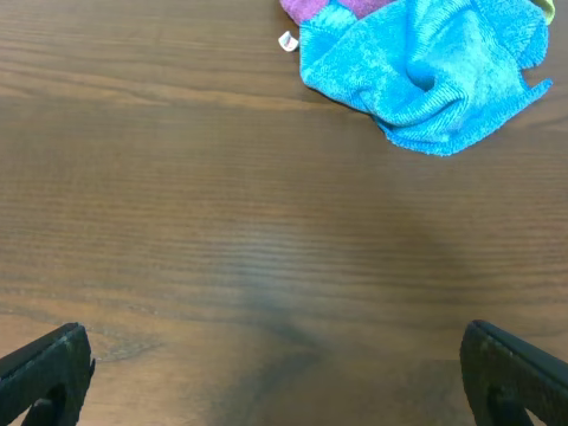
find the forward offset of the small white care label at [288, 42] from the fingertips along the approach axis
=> 30.9 centimetres
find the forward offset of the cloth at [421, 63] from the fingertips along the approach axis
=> 22.1 centimetres
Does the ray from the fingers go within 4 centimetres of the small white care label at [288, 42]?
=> No
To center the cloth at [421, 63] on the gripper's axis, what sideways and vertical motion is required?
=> 10.7 centimetres to the right, 5.4 centimetres up
